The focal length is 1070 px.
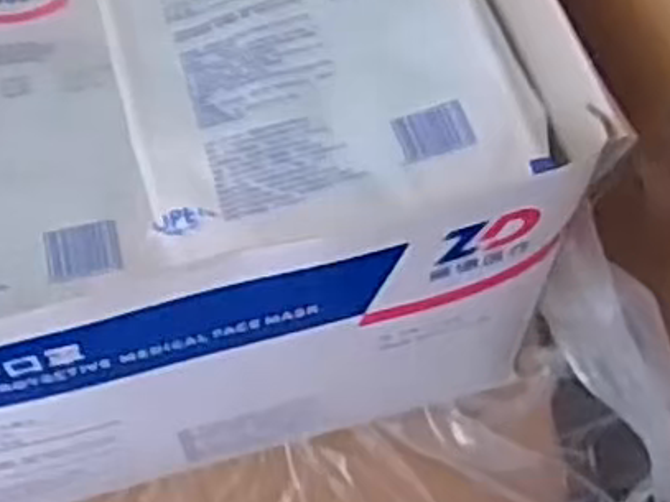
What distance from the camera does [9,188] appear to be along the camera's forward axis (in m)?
0.352

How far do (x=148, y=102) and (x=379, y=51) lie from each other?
0.270 ft

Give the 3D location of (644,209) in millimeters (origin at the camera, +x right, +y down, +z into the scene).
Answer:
(174, -23, 617)

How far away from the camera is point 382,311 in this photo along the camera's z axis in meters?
0.358

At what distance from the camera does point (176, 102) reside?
0.371 m

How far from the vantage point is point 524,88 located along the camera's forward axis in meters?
0.364

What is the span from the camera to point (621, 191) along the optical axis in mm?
624

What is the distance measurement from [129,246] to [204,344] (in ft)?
0.135

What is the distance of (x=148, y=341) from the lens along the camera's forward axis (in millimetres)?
328

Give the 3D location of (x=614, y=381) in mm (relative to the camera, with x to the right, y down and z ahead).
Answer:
(119, 56, 465)

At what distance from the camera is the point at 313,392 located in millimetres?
406

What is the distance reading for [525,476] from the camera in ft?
1.608

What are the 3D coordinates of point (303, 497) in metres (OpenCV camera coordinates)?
(-0.015, 0.110, 0.478)

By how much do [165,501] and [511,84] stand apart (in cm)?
23.8

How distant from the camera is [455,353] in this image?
1.356 feet

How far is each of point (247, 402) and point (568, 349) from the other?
0.497 feet
